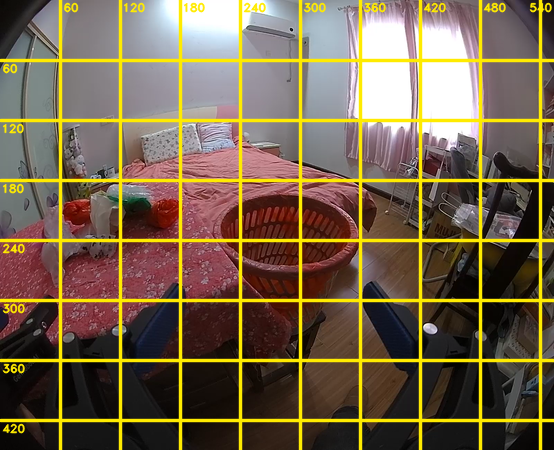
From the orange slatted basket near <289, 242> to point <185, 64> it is 2.71 m.
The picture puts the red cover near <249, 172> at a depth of 1.57 m.
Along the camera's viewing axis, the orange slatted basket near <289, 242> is 0.59 m out.
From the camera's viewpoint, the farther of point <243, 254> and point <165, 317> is point <243, 254>.
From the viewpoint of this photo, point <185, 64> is 1.90 m away.
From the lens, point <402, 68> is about 1.56 m away.
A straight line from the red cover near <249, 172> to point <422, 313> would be 1.53 m long.
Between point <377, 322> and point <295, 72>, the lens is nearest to point <377, 322>.
